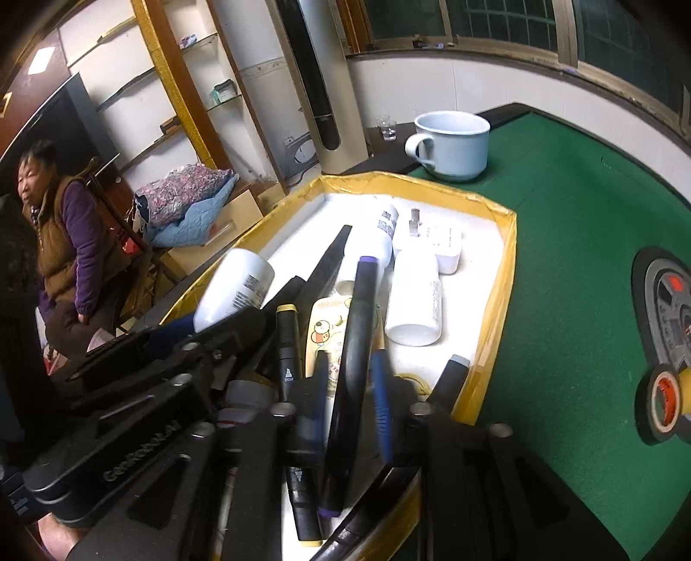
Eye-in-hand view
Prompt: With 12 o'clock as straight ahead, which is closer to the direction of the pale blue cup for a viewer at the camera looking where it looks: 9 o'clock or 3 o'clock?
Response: 3 o'clock

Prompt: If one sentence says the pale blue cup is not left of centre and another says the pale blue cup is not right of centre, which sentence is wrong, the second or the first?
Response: the second

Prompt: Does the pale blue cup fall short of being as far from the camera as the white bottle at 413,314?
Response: no

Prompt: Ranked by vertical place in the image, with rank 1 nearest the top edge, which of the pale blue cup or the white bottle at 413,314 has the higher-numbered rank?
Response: the white bottle

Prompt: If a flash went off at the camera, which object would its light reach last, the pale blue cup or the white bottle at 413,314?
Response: the pale blue cup

